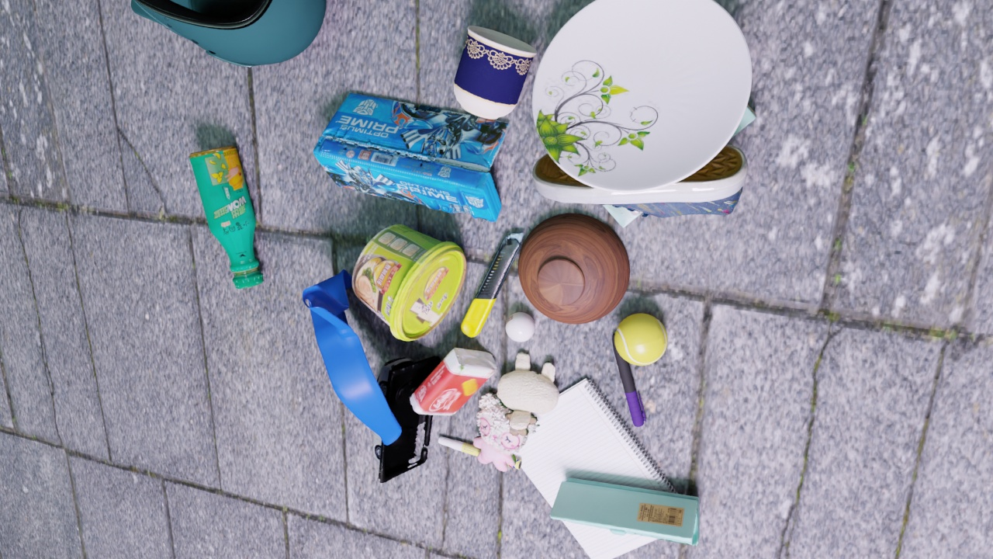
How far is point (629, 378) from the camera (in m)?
0.932
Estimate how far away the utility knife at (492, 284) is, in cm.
96.8
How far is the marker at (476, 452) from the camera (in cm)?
105.6
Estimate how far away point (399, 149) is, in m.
0.894
